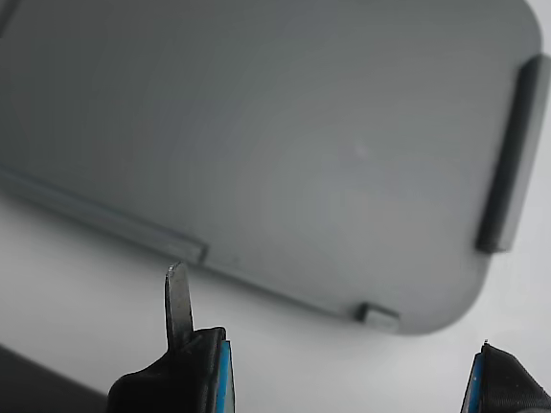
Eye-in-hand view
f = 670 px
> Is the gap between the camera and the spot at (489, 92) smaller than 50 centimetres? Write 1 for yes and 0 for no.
1
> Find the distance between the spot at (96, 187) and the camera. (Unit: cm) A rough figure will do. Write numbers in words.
twenty-seven centimetres
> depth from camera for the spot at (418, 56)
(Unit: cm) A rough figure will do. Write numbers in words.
twenty-seven centimetres
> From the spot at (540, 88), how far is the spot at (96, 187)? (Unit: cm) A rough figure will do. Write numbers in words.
nineteen centimetres
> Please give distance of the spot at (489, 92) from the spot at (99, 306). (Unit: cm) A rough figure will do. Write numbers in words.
twenty centimetres
